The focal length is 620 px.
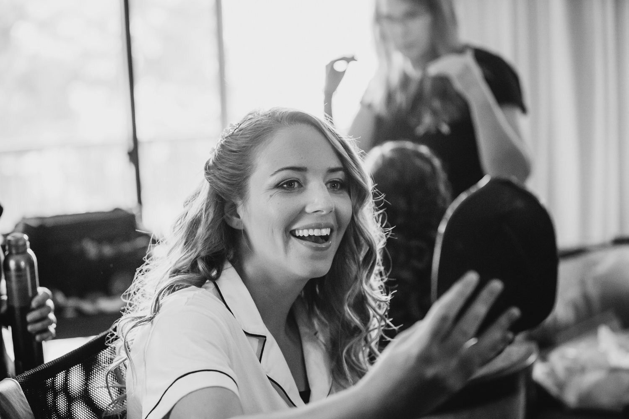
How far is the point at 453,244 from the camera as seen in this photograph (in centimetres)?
141

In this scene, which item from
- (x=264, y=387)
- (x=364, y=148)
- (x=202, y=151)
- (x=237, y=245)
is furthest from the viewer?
(x=202, y=151)

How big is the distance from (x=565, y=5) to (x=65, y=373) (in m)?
3.67

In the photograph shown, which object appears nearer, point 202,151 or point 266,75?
point 266,75

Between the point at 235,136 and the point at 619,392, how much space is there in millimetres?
2008

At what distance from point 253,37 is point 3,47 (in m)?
2.31

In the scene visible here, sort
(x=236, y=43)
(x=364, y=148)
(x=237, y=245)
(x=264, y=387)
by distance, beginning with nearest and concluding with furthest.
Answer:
(x=264, y=387)
(x=237, y=245)
(x=364, y=148)
(x=236, y=43)

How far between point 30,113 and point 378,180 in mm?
4076

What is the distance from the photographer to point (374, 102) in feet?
10.7

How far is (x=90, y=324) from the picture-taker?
2908 millimetres

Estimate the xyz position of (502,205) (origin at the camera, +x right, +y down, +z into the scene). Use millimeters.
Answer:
(421, -10, 1382)

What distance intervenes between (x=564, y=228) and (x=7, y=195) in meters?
4.12

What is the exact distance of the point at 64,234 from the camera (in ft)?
9.93

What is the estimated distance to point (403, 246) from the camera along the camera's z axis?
1.78m

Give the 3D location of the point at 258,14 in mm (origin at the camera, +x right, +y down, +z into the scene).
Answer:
(-343, -1184, 3744)

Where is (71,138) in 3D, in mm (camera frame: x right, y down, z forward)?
(-1924, -566, 4879)

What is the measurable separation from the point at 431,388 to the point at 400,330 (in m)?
1.21

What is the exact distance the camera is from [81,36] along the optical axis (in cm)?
464

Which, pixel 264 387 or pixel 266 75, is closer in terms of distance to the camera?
pixel 264 387

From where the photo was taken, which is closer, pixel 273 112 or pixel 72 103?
pixel 273 112

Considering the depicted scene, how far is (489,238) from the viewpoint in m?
1.39

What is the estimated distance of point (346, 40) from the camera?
3.52m

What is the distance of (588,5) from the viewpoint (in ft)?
12.3
